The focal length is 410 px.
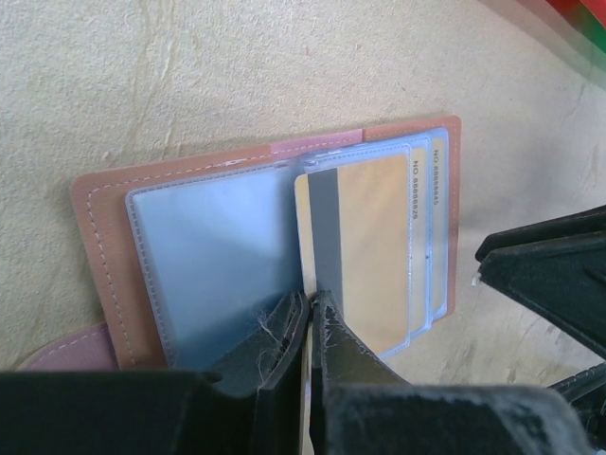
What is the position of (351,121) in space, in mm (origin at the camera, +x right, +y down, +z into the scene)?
(19, -41, 157)

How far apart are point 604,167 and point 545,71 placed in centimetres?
13.8

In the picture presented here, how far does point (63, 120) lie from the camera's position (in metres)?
0.105

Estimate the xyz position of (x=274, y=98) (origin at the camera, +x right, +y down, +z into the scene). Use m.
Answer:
(-0.009, -0.043, 0.137)

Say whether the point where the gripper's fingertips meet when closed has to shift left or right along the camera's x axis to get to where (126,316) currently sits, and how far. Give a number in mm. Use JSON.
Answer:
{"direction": "left", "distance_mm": 53}

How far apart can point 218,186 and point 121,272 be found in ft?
0.120

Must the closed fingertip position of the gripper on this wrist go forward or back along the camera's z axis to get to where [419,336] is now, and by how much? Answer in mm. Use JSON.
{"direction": "forward", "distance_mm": 57}

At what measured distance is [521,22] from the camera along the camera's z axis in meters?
0.211

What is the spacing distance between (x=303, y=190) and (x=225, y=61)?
0.153 ft

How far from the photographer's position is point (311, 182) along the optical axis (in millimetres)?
141

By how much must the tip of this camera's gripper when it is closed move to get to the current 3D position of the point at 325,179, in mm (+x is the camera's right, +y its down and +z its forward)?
(5, -43, -4)

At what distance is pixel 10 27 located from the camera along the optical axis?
0.317ft

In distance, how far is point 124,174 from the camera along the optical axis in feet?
0.371

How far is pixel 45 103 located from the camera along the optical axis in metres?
0.103

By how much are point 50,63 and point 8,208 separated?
0.119 ft

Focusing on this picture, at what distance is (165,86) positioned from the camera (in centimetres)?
11.7

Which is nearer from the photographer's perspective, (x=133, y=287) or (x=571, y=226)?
(x=133, y=287)

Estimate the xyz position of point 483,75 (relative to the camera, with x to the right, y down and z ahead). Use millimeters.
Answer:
(92, -77, 201)

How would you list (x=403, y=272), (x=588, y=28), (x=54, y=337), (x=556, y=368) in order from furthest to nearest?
(x=556, y=368) → (x=588, y=28) → (x=403, y=272) → (x=54, y=337)

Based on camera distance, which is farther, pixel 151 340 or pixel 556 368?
pixel 556 368

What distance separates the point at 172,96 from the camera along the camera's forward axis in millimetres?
119

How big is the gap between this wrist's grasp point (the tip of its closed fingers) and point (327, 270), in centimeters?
1.3

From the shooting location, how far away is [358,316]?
167mm

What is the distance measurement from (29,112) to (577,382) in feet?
1.487

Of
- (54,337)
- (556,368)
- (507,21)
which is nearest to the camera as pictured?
(54,337)

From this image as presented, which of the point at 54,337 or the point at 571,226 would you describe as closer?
the point at 54,337

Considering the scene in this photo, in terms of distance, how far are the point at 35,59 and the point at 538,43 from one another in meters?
0.244
